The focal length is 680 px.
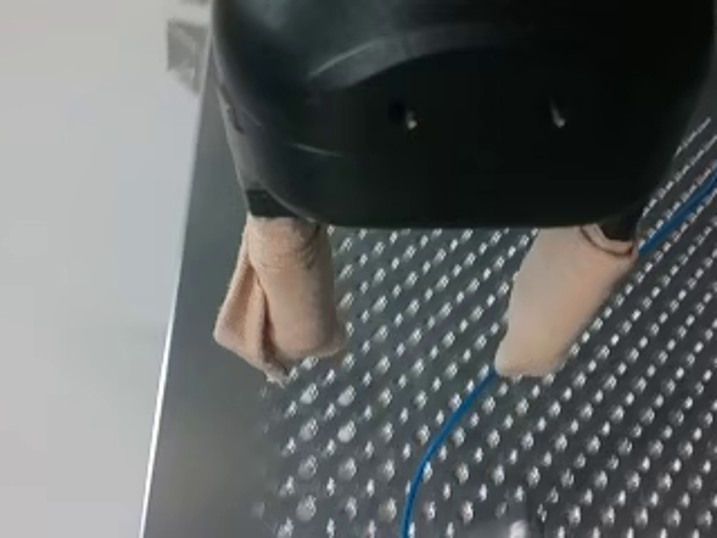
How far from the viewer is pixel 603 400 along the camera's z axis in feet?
1.295

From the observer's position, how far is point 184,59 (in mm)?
489

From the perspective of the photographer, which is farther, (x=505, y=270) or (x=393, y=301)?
(x=505, y=270)

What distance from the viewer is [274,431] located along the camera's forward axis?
1.129ft

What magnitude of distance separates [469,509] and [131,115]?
31.9 cm

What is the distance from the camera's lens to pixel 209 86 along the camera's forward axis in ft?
1.534

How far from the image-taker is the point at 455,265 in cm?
42.8

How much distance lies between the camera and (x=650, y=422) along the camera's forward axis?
39.3cm

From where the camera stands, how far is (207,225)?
1.330 ft

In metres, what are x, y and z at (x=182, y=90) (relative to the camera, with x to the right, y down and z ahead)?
(-0.119, -0.120, 0.471)

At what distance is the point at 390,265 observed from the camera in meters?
0.417

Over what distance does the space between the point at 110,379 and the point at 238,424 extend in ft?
0.223

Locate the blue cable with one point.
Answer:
(442, 438)

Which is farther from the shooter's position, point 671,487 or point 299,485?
point 671,487

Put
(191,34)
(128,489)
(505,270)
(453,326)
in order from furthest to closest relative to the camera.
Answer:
1. (191,34)
2. (505,270)
3. (453,326)
4. (128,489)

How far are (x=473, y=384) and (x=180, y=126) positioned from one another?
0.821 ft

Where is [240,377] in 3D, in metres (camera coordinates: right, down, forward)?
(-0.061, 0.057, 0.357)

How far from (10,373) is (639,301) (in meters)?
0.372
